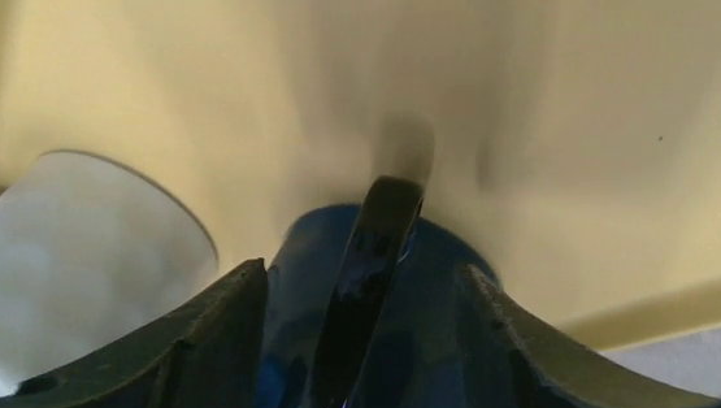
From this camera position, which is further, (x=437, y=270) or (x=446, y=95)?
(x=437, y=270)

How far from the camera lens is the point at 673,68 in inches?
4.60

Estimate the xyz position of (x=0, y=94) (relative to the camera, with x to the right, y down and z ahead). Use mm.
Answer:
(-133, -41, 212)

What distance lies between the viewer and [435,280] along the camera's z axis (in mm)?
170

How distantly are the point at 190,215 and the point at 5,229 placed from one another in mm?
64

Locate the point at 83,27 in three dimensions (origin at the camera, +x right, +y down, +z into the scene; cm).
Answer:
(-8.4, -5.4, 17.1)

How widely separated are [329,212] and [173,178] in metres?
0.07

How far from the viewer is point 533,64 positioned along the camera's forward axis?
128 millimetres

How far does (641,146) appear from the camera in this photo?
0.14 m

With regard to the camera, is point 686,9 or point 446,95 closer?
point 686,9

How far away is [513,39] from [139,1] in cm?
10.3

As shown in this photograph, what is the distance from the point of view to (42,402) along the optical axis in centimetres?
6.5

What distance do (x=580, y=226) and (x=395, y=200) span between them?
2.28 inches

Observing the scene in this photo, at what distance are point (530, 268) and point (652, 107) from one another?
0.245 feet

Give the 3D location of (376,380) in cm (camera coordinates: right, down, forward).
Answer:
(0.4, 4.5, 14.5)

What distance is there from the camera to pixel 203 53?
0.533 ft

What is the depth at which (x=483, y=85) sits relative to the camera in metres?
0.14

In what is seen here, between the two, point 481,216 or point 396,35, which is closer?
point 396,35

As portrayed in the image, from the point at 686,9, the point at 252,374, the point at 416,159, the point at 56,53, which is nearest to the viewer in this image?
the point at 686,9

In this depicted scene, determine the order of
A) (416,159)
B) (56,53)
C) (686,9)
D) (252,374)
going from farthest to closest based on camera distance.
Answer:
(56,53), (416,159), (252,374), (686,9)

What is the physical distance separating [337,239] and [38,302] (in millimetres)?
103

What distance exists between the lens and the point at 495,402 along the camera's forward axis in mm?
94

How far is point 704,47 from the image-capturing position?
0.365 feet
